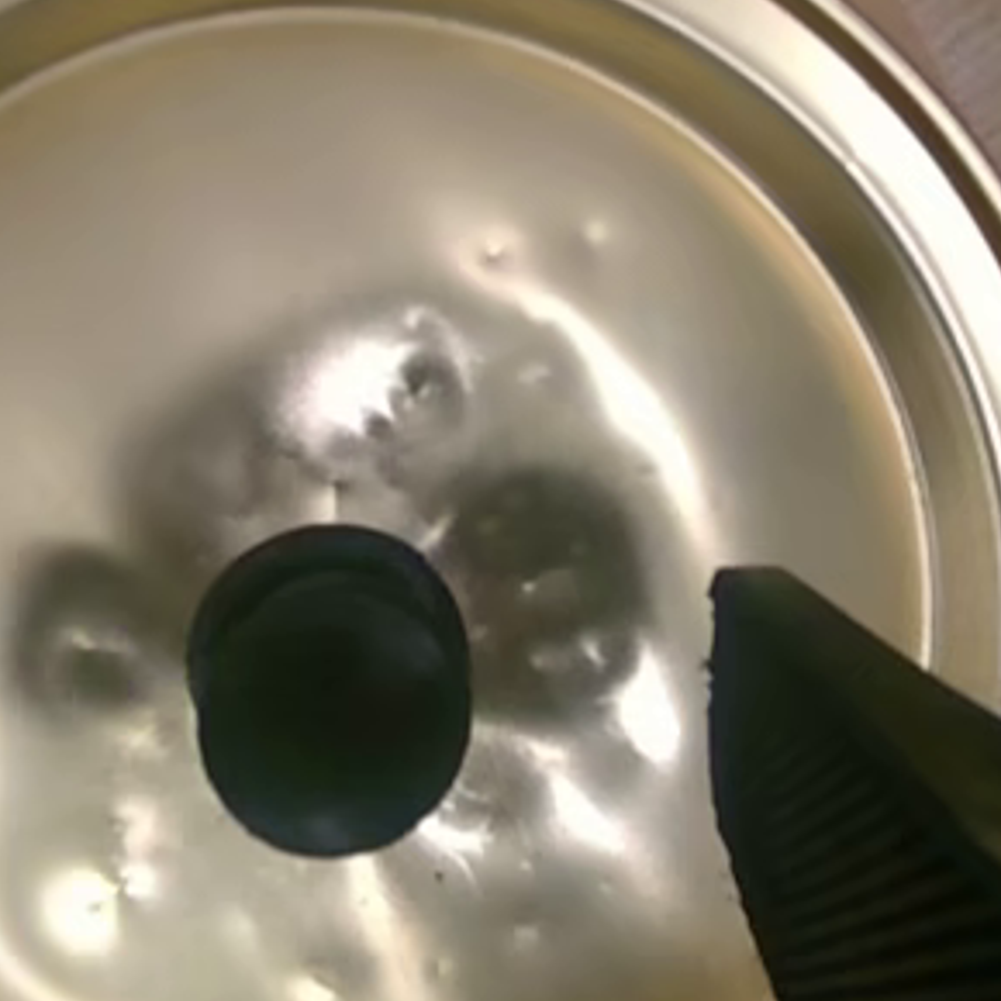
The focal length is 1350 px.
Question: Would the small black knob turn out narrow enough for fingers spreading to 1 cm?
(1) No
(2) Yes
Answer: (1)

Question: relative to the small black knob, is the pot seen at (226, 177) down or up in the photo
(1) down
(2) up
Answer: (2)

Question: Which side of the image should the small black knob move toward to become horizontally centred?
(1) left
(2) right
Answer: (2)

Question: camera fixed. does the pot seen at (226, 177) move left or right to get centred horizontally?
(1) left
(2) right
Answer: (2)

